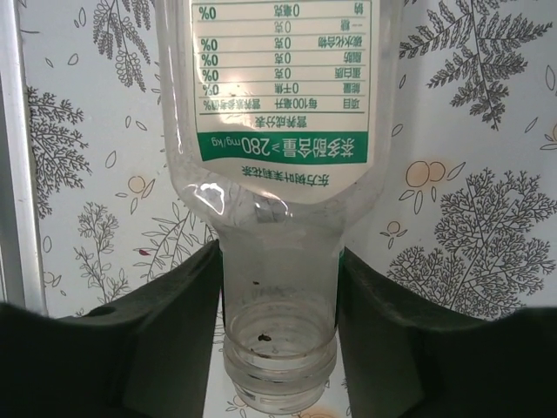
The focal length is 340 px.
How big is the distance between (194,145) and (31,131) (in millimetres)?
103

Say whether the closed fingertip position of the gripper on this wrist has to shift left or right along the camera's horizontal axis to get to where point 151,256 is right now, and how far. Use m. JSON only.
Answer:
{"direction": "left", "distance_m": 0.056}

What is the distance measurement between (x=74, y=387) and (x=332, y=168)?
62 millimetres

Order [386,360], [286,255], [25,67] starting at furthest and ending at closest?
[25,67] > [286,255] > [386,360]

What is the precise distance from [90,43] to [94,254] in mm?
89

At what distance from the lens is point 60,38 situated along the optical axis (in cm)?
13.1

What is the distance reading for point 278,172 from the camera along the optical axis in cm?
8.1

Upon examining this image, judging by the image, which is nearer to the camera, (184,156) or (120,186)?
(184,156)

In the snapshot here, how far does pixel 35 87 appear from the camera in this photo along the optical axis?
13.6cm

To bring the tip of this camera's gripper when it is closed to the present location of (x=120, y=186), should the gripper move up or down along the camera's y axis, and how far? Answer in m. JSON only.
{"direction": "up", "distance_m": 0.028}

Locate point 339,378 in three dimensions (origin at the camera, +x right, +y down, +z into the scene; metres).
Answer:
(0.029, 0.084, 0.168)

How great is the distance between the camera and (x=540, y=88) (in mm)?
132

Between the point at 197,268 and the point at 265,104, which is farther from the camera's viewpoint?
the point at 197,268

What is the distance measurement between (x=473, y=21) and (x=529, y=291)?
4.66 inches

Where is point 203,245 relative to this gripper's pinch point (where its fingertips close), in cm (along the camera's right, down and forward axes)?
(-3.2, -0.3, 0.2)

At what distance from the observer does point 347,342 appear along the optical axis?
11.4 centimetres

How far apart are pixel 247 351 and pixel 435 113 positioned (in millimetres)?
114

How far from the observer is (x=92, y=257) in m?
0.15

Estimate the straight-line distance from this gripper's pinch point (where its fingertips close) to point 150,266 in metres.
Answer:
0.06

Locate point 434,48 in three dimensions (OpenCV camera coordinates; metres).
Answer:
(0.059, -0.061, 0.129)

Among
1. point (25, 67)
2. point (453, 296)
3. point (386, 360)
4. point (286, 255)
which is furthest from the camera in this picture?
point (453, 296)

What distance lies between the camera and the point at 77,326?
44 millimetres

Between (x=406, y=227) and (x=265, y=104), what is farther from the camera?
(x=406, y=227)

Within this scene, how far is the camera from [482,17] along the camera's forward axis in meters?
0.13

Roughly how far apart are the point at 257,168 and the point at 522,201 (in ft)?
0.41

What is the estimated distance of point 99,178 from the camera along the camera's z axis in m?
0.14

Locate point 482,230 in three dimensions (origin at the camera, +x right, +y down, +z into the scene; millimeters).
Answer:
(88, 10, 147)
